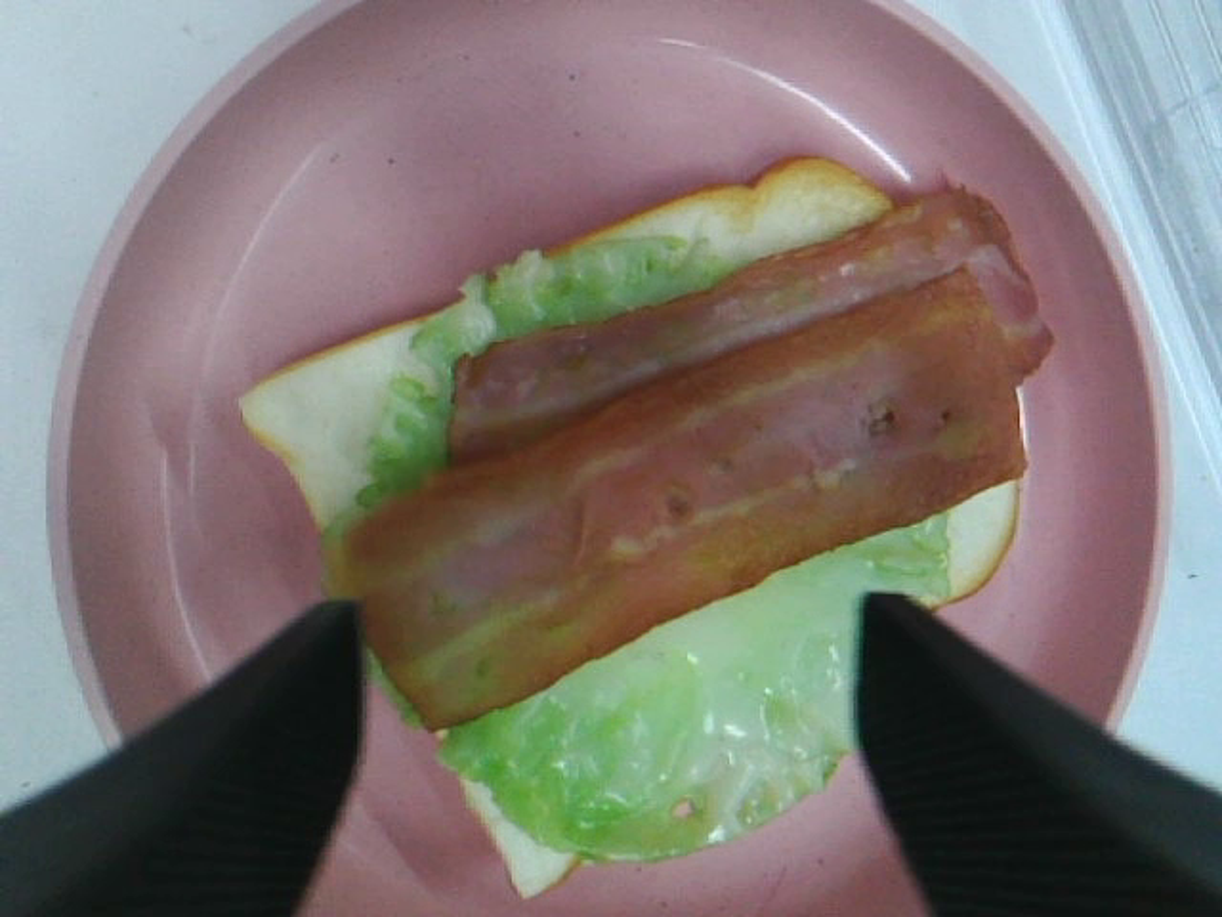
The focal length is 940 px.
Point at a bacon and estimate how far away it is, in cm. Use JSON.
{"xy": [829, 434], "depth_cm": 17.4}
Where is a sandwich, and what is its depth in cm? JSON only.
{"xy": [613, 488], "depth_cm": 16.7}
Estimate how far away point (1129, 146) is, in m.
0.223
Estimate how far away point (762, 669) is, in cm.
18.1
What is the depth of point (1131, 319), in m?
0.191
